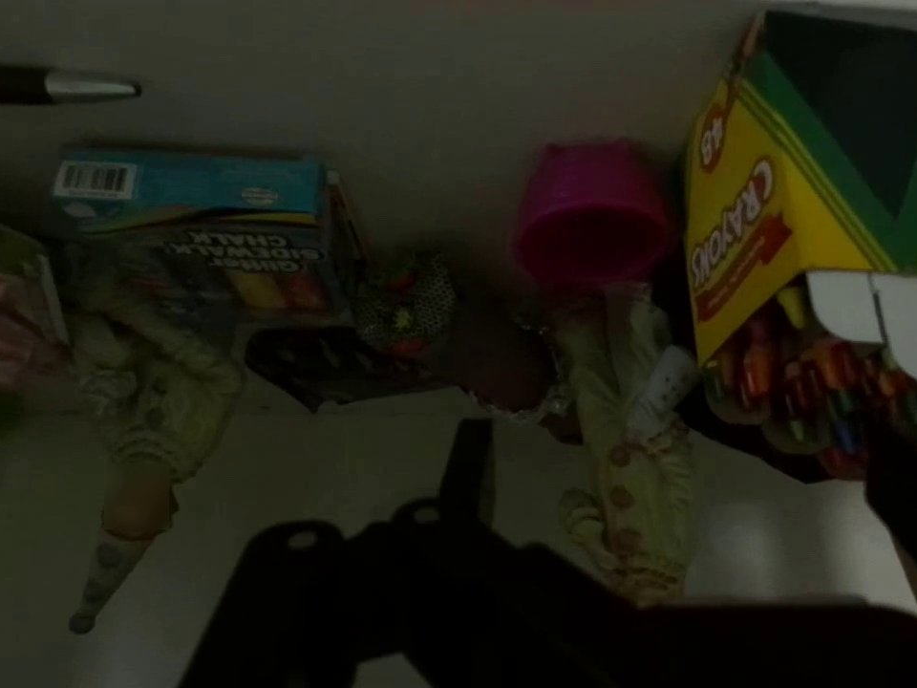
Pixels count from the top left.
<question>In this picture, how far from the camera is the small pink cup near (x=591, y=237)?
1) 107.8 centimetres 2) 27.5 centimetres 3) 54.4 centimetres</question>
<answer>2</answer>
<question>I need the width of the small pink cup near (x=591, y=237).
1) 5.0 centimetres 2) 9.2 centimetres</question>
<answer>1</answer>
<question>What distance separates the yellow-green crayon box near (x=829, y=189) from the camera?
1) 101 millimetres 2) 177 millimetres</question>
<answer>2</answer>
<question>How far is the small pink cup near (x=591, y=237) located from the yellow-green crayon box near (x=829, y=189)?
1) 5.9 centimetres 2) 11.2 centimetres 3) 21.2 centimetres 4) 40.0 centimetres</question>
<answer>2</answer>
